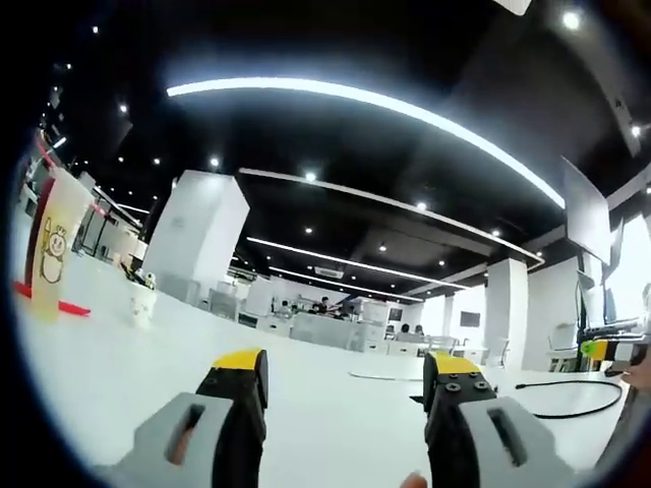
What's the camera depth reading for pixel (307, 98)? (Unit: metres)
1.94
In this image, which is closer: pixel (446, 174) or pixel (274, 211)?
pixel (446, 174)
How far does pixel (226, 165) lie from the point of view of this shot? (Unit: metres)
3.12
